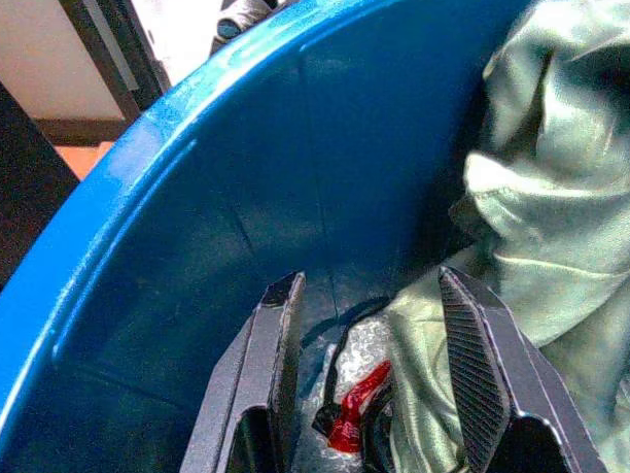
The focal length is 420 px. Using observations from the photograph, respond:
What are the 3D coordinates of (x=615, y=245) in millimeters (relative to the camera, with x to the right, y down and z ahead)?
(96, 3, 133)

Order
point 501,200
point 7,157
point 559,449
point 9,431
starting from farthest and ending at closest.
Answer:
point 7,157 → point 501,200 → point 9,431 → point 559,449

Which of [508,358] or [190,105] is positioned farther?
[190,105]

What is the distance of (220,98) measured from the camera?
0.118 meters

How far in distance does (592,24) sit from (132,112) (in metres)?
0.927

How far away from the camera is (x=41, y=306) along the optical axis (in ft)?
0.311

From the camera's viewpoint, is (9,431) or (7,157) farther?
(7,157)

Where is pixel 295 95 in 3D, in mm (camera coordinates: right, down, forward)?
(-6, -46, 137)

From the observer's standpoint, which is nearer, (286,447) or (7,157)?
(286,447)

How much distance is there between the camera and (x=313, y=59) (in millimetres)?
133

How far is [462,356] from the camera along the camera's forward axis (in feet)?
0.310

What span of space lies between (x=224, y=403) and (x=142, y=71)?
1033 mm

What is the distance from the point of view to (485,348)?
0.080 metres

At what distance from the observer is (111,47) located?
2.887 ft

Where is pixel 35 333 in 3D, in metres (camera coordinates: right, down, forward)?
(-0.060, 0.021, 0.090)

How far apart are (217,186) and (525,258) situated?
109 millimetres

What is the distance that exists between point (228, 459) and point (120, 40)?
40.03 inches

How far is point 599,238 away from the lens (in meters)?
0.133

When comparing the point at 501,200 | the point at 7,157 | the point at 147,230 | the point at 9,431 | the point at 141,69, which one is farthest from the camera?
the point at 141,69

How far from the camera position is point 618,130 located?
4.66 inches

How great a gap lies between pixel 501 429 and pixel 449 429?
136 mm

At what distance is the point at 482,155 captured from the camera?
0.159 metres
